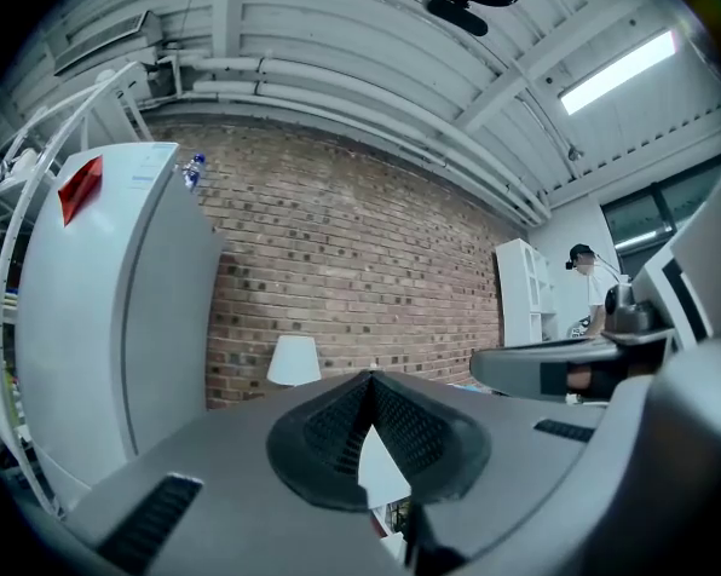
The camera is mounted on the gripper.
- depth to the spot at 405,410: 7.4cm
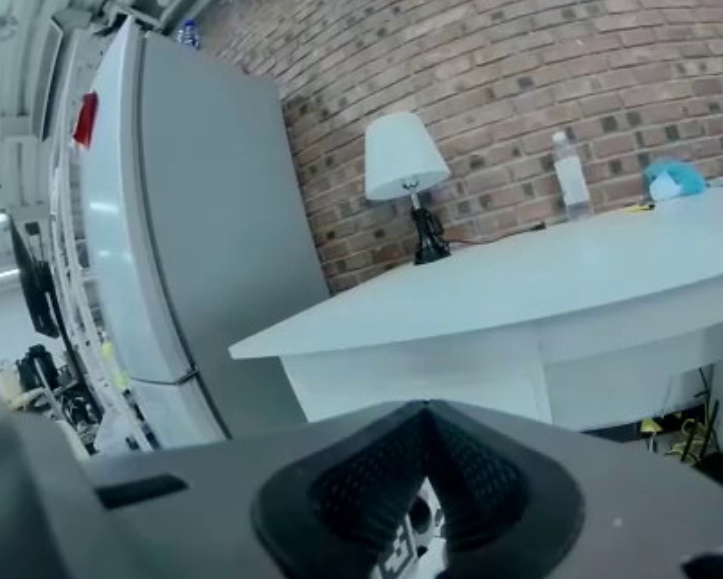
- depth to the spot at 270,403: 65.2cm
